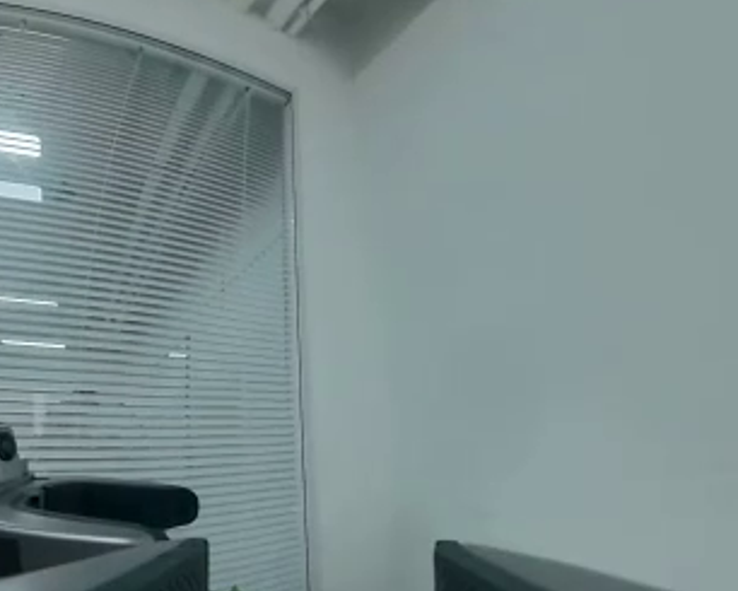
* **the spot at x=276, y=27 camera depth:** 1.35 m.
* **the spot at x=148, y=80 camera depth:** 0.93 m.
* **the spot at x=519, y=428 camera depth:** 0.79 m.
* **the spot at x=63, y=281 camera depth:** 0.63 m.
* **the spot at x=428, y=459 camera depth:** 0.95 m.
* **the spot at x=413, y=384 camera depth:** 1.04 m.
